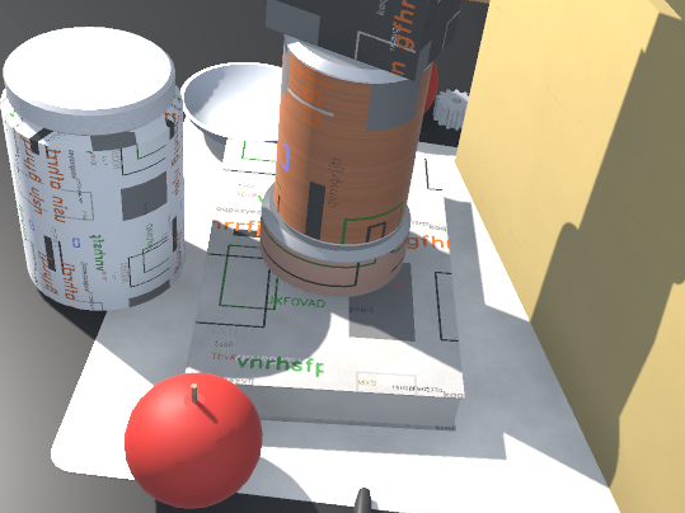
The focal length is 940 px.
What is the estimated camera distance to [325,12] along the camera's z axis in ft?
1.43

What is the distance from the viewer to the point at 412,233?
0.58 metres

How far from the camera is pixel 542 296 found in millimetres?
552

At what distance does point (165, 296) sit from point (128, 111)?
0.13m

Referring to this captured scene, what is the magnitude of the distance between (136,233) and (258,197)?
10.2 centimetres

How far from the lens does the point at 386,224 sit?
0.51m

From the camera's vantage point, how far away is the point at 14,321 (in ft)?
1.75

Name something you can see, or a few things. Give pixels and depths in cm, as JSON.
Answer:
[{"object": "can", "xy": [345, 145], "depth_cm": 46.2}, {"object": "bowl", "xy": [235, 102], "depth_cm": 70.6}, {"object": "gear", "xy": [450, 108], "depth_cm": 71.1}, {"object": "book", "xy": [324, 338], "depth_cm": 50.8}]

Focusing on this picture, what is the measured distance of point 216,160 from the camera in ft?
2.16

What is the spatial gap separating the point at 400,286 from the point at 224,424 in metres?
0.16

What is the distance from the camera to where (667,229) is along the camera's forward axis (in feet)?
1.36

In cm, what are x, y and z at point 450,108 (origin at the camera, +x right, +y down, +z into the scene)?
(8.2, -11.2, 71.1)

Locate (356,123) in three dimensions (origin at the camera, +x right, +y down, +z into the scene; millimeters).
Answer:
(7, -64, 453)

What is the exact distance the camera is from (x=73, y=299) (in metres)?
0.53

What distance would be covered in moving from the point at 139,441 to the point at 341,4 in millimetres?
215
